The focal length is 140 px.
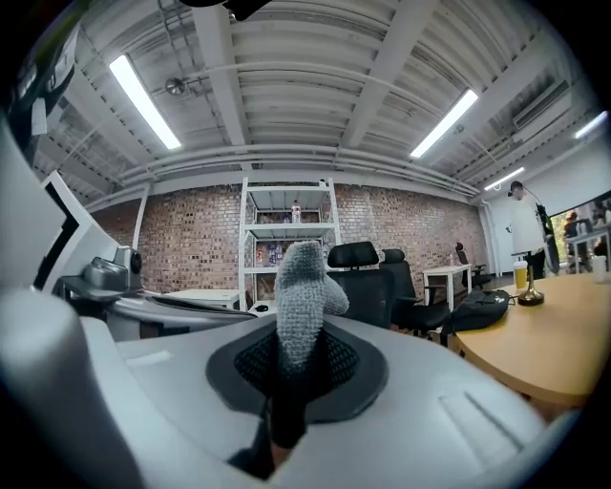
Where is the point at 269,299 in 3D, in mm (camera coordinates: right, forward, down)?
(-434, 1822, 776)

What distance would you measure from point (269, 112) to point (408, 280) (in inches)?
109.30

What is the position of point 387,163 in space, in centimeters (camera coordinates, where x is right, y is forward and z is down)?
(148.3, 213.5, -135.6)

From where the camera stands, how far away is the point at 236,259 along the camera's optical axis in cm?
187.7

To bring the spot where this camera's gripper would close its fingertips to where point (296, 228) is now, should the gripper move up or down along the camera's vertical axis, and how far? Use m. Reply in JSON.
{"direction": "up", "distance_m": 0.178}

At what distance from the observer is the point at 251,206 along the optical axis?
2.038 m

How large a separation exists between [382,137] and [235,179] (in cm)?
252.9

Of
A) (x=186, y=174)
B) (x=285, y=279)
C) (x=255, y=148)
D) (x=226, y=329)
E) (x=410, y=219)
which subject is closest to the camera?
(x=226, y=329)

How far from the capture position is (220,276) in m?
1.802

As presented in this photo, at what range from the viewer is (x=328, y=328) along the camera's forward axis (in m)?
0.078

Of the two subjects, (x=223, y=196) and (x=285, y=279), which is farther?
(x=223, y=196)

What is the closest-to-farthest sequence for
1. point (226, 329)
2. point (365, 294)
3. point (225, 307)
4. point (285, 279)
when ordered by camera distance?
point (226, 329)
point (285, 279)
point (365, 294)
point (225, 307)

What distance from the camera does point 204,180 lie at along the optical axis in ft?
6.629

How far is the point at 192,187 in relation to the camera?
1978mm

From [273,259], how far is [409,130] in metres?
2.872

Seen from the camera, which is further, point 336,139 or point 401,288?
point 336,139

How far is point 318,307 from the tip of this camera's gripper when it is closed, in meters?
0.032

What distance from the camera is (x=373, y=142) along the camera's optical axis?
2067mm

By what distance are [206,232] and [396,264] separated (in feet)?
8.515

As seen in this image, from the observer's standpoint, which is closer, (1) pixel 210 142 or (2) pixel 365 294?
(2) pixel 365 294

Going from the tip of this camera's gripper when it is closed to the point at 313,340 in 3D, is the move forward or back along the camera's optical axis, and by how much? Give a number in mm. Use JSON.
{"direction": "back", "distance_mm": 32}

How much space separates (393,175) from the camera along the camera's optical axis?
2490 millimetres

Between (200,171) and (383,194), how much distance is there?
324.0 centimetres

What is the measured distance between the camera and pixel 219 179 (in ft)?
6.728

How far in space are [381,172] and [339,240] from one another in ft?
5.789

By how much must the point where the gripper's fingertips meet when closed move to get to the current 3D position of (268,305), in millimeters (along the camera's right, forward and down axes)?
(-376, 1440, 677)

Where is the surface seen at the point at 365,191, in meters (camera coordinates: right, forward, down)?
(1.102, 2.341, -0.874)
